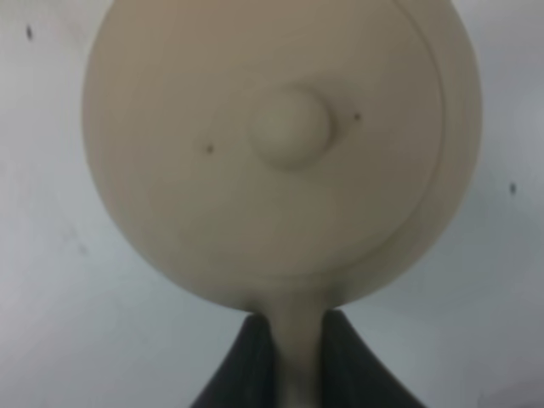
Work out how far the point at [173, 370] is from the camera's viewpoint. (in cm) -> The depth is 23 cm.
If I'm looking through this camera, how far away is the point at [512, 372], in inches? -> The camera is 9 in from the point at [512, 372].
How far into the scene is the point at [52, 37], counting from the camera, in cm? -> 21 cm.
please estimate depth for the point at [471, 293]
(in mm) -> I'd say 235 mm.
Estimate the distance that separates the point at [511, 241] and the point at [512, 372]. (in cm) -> They're about 6 cm apart.
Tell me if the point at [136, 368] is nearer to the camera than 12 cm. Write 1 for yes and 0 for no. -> 0
